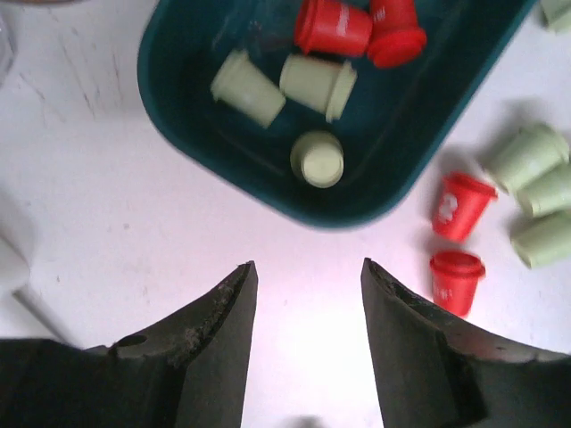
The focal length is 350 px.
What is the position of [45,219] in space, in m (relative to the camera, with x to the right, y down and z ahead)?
(-0.178, 0.003, 0.256)

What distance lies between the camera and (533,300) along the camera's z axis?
0.269 m

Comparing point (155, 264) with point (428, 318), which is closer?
point (428, 318)

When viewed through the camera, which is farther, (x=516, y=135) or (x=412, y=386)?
(x=516, y=135)

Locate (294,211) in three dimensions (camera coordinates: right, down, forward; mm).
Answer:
(5, -2, 192)

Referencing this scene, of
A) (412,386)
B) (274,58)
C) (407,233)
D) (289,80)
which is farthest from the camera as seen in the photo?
(407,233)

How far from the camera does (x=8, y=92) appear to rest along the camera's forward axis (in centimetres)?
23.9

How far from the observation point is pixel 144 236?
258 millimetres

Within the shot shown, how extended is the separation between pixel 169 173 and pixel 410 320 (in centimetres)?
20.9

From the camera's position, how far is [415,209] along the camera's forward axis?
0.256m

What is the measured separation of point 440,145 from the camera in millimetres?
184

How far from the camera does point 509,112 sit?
243 millimetres

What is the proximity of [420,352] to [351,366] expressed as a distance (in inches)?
8.75

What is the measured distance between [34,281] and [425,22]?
1.107ft

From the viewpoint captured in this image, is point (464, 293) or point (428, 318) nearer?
point (428, 318)

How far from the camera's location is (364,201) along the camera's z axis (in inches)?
8.22

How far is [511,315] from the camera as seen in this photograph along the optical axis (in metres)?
0.271

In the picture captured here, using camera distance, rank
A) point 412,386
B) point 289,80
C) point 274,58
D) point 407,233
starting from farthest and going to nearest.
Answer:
1. point 407,233
2. point 274,58
3. point 289,80
4. point 412,386

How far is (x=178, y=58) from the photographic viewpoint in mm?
210

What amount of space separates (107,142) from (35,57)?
72mm

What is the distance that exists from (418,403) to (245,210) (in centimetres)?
19.2

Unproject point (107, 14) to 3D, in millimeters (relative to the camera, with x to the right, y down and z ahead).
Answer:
(-119, -134, 230)

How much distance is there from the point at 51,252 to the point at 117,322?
7.2 centimetres
